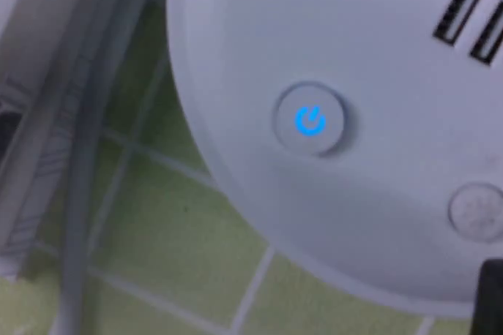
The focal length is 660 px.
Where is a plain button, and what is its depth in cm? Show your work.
Location: (479, 213)
Edges: (481, 183), (481, 242)
Span in pixels = 242 - 183 = 59 px
Physical span: about 1.3 cm
Depth = focal length * physical span / span in pixels = 660 * 1.3 / 59 = 14.5 cm
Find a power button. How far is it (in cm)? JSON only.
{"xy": [310, 120], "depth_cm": 14.3}
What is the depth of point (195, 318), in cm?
19.1
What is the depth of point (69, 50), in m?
0.160
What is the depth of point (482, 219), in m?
0.145
